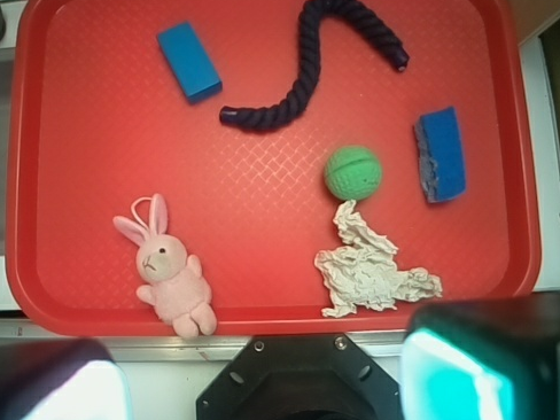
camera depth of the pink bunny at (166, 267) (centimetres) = 24.6
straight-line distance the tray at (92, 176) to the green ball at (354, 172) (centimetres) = 19.5
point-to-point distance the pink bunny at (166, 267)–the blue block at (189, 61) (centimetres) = 15.7
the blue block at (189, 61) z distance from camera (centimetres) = 28.8
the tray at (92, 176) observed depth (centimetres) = 28.3
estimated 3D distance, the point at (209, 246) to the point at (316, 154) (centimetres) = 10.6
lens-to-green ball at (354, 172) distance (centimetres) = 26.3
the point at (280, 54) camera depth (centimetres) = 30.1
